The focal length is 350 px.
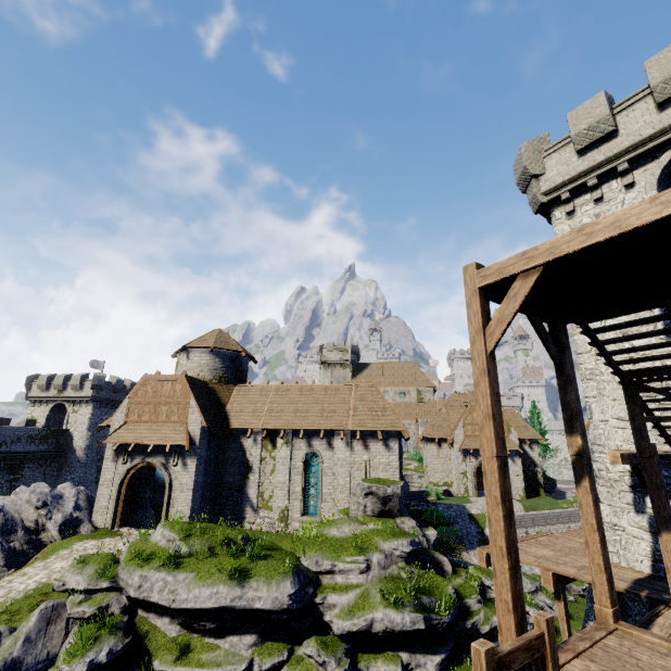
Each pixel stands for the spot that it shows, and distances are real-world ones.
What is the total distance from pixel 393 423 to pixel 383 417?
78cm

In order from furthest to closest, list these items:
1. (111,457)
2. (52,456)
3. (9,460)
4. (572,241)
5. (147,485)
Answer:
(52,456) → (9,460) → (147,485) → (111,457) → (572,241)

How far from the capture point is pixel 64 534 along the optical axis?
19.2 m

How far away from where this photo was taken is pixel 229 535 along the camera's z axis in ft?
49.5

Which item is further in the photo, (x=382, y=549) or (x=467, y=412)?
(x=467, y=412)

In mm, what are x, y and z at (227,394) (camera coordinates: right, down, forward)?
(-7999, 4428, 25541)

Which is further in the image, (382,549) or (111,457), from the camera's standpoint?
(111,457)

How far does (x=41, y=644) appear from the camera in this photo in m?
12.3

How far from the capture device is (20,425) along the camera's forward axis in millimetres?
41747

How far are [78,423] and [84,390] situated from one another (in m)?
4.13

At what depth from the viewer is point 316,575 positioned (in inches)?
570

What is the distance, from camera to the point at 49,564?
16461mm

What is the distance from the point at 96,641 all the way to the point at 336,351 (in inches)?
2240

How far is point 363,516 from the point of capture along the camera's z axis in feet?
58.1

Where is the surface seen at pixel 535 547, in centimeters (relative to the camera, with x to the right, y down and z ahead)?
(725, 773, 1261)

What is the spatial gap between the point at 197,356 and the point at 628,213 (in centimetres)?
2630

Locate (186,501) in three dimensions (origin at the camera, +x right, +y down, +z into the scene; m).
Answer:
(-8.65, 9.61, 19.94)

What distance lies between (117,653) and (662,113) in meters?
26.6

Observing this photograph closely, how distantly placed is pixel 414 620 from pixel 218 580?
7671mm

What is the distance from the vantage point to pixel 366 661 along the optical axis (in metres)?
13.3

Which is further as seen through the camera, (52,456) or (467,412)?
(52,456)

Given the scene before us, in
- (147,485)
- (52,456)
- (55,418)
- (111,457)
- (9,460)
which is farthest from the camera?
(55,418)

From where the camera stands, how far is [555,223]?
605 inches
